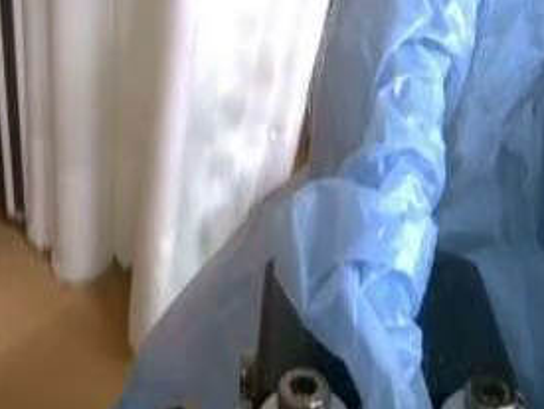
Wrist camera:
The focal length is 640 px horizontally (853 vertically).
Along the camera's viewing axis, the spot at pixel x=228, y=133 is 48.5 centimetres out.
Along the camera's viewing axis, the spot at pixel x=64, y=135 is 48.4 centimetres out.
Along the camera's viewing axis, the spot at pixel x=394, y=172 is 9.0 centimetres out.
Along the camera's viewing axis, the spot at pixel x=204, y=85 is 44.0 centimetres out.
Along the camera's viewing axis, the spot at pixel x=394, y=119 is 9.0 centimetres out.
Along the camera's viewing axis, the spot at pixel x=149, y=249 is 49.5 centimetres out.
